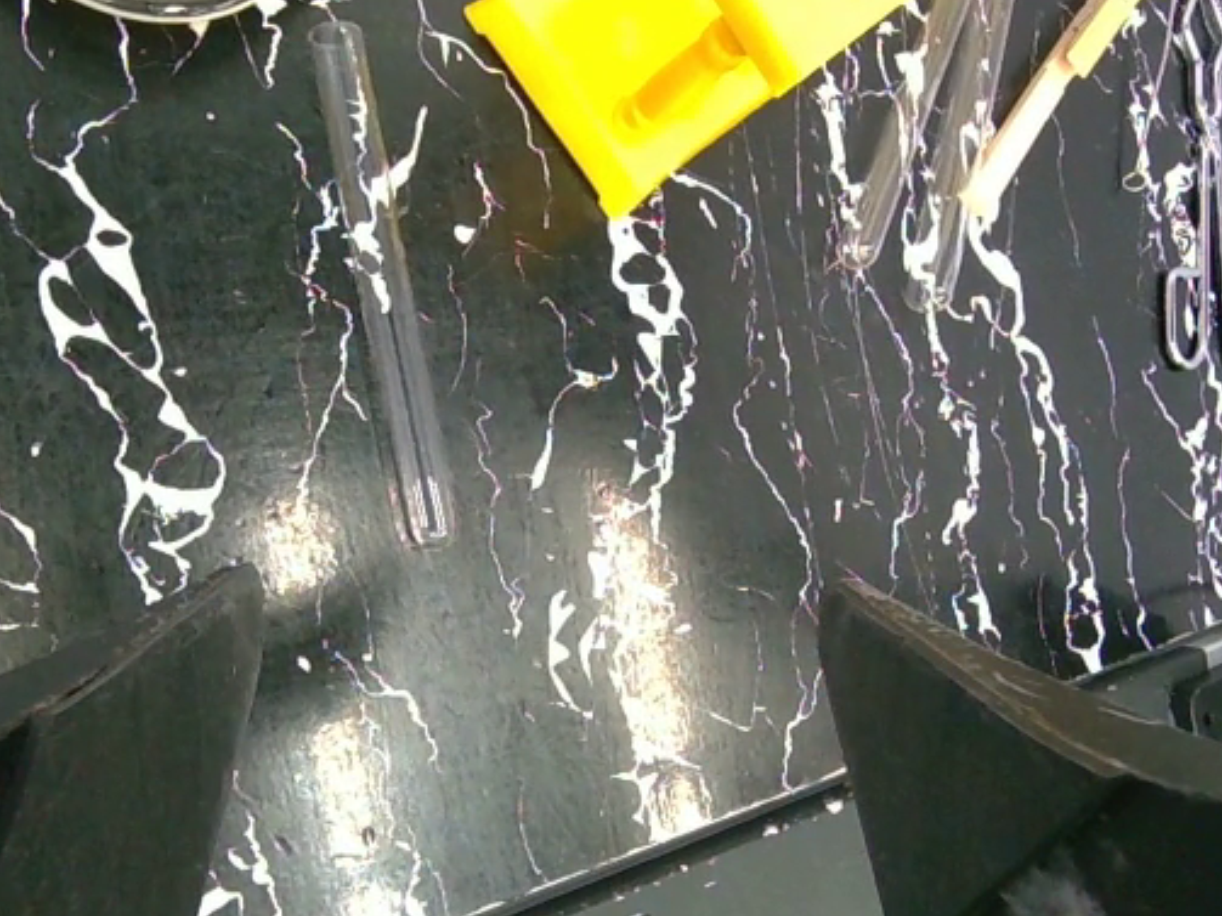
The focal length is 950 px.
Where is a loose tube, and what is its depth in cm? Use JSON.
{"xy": [385, 275], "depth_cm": 27.2}
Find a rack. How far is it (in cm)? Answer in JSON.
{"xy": [749, 8], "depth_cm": 22.3}
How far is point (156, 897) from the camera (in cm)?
10.8
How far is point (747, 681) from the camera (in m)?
0.32
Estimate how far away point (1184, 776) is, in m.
0.07
